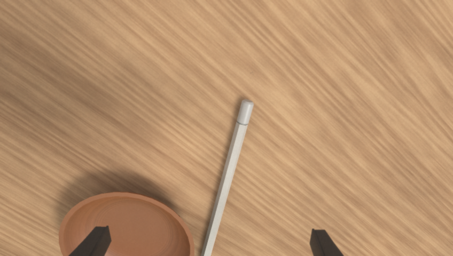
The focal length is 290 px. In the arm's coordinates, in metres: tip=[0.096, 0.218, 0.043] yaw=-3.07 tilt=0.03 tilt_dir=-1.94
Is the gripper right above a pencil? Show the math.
Pencil: at (227, 175)
Going straight down, the gripper lands at: (215, 143)
Offset right in the image ≈ 0.009 m
Offset up in the image ≈ -0.020 m
Image right, in the arm's axes = (cos(yaw), sin(yaw)) = (cos(-3.07), sin(-3.07)) = (-0.997, -0.072)
Image up, in the arm's axes = (-sin(yaw), cos(yaw)) = (0.072, -0.997)
Move = offset right · image right + offset up · image up = 0.009 · (-0.997, -0.072) + (-0.020) · (0.072, -0.997) = (-0.010, 0.019) m
Target = tip + move = (0.096, 0.218) + (-0.010, 0.019) = (0.086, 0.237) m
Length of the move = √((-0.010)² + 0.019²) = 0.021 m
Lined up (within 0.02 m)? 0.021 ≥ 0.02, so no
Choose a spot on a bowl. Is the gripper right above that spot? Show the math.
Bowl: at (127, 226)
Going straight down, the gripper lands at: (215, 143)
Offset right in the image ≈ -0.063 m
Offset up in the image ≈ -0.065 m
Image right, in the arm's axes = (cos(yaw), sin(yaw)) = (cos(-3.07), sin(-3.07)) = (-0.997, -0.072)
Image up, in the arm's axes = (-sin(yaw), cos(yaw)) = (0.072, -0.997)
Move = offset right · image right + offset up · image up = -0.063 · (-0.997, -0.072) + (-0.065) · (0.072, -0.997) = (0.058, 0.069) m
Target = tip + move = (0.096, 0.218) + (0.058, 0.069) = (0.154, 0.287) m
Length of the move = √(0.058² + 0.069²) = 0.090 m
Lined up (within 0.02 m)? 0.090 ≥ 0.02, so no
